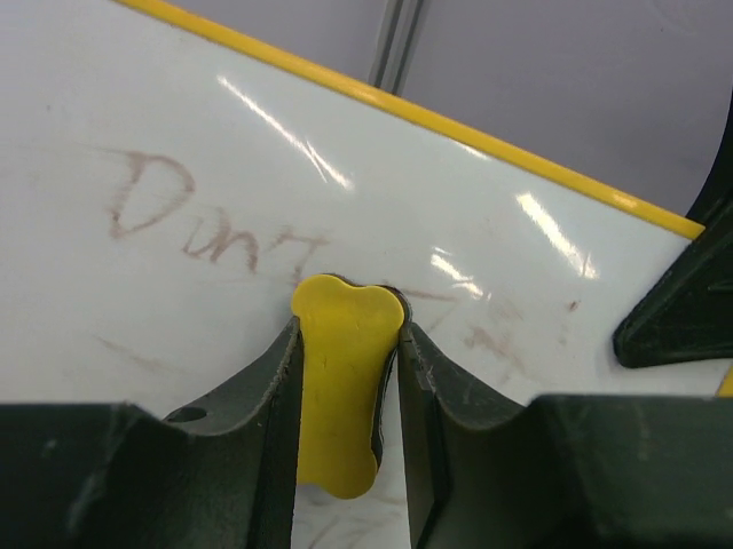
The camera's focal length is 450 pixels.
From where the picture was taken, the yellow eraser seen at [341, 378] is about five inches away.
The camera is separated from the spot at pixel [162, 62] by six inches.
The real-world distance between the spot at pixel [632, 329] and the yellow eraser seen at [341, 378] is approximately four inches.
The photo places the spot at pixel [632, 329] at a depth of six inches.
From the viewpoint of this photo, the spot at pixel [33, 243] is six inches away.
